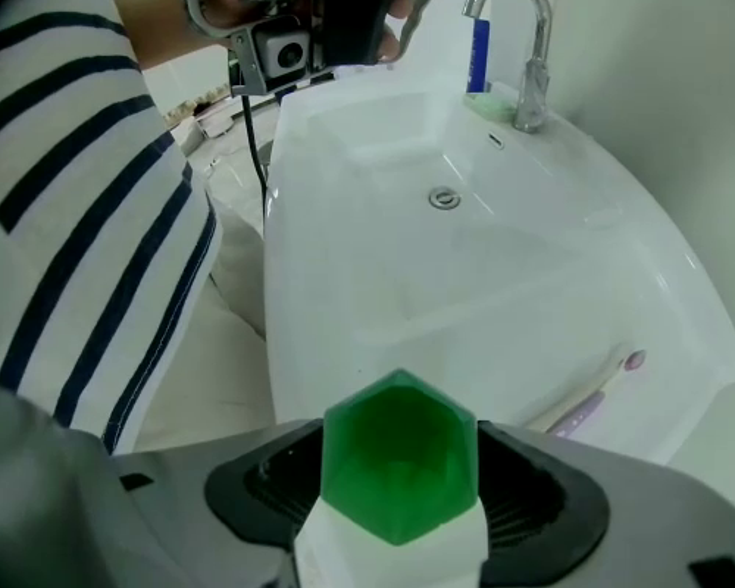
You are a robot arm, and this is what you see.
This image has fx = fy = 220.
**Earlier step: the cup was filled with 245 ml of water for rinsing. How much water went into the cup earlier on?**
The cup was filled with 245 ml of water.

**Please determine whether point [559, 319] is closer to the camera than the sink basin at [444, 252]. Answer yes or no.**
Yes

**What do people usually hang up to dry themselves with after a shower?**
A towel

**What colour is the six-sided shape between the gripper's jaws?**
It is green.

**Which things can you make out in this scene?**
I can see a sink with a faucet and drain, a toothbrush, a hexagonal object at the gripper, and a person in striped clothing.

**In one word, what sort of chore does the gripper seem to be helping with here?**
Tidying

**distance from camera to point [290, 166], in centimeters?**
33.8 cm

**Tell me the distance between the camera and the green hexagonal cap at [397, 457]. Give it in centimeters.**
7.0 cm

